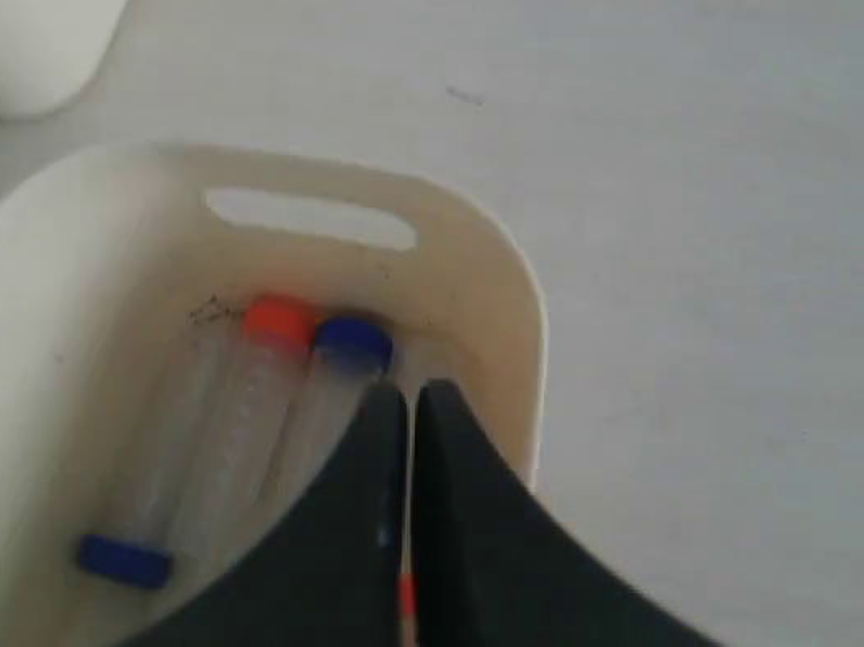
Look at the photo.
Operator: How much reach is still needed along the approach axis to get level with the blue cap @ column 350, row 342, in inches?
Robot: 8.0
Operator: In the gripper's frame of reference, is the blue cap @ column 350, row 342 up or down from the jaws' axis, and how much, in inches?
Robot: down 3.7
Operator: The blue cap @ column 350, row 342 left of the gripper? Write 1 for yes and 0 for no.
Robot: 1
